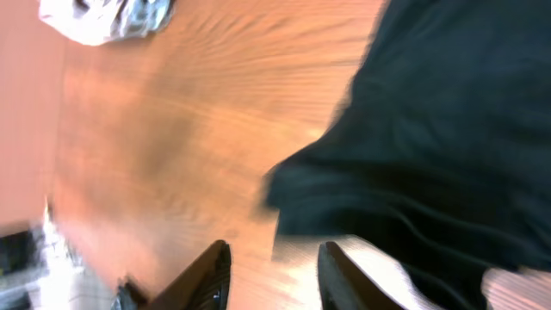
Operator: In this picture, how far from the camera is the black garment seen at (448, 129)? Use cm. Number only.
Robot: 24.3
Operator: Depth estimate for the spot at pixel (438, 114), please. Use cm. Number only.
Robot: 24.7
Operator: How far from the camera would you say the spot at pixel (284, 293) is? Use cm. Number only.
Robot: 34.0
Operator: How far off is the spot at pixel (407, 74) from whoever took this picture? Use cm. Number only.
Robot: 26.1
Operator: depth check: the spot at pixel (92, 84) beyond the spot at pixel (392, 198)? Reply YES or NO.
Robot: YES.
Operator: What is the distance between the camera and the spot at pixel (488, 249)? Use cm. Number only.
Robot: 22.8
Operator: What's the depth of the spot at pixel (13, 221) in this frame? Use cm. Number only.
Robot: 77.0
Operator: How far is the spot at pixel (13, 221) to the black garment seen at (448, 129)? Use cm. Number only.
Robot: 104.4
